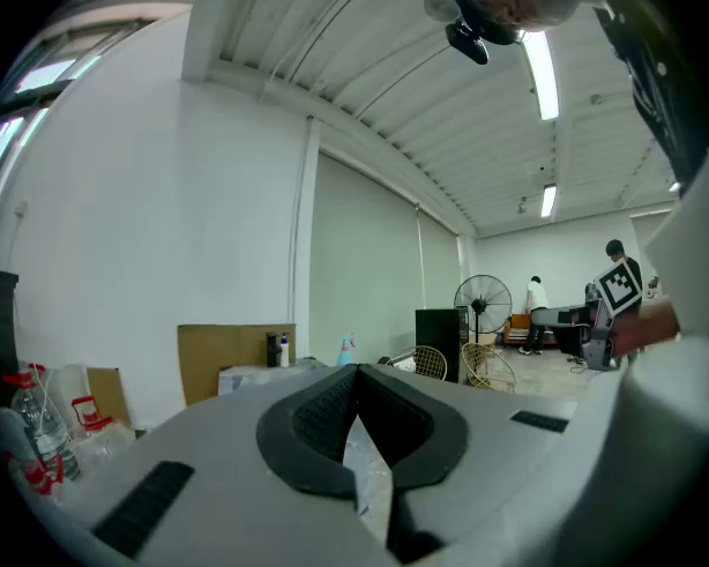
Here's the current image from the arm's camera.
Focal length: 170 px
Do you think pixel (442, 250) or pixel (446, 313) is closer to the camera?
Pixel (446, 313).
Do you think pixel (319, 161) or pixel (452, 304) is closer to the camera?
Pixel (319, 161).
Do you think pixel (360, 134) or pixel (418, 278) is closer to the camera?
Pixel (360, 134).
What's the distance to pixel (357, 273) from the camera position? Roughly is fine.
Roughly 5 feet.
